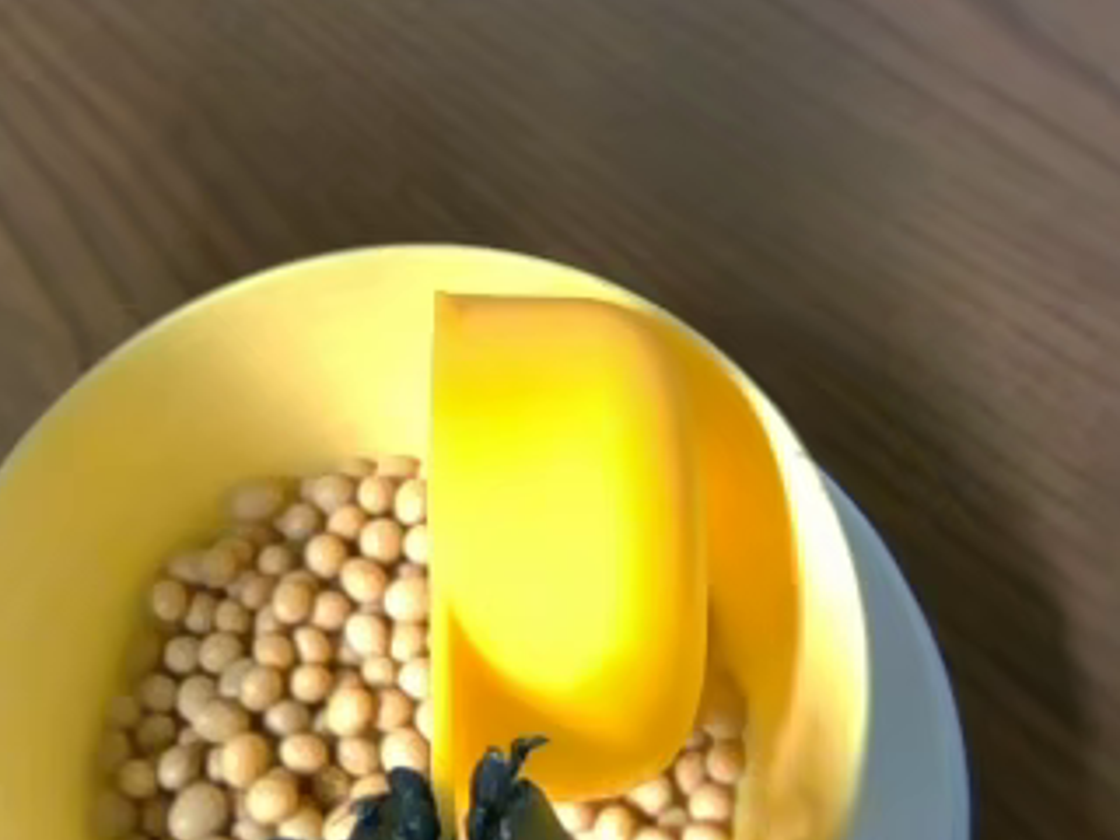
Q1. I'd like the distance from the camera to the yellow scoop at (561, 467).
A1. about 11.9 cm

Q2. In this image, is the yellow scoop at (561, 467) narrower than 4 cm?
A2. yes

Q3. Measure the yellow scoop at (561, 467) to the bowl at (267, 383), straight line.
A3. about 7.1 cm

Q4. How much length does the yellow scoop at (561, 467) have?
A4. about 5.6 cm

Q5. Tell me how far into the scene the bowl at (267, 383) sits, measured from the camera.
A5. about 17.7 cm

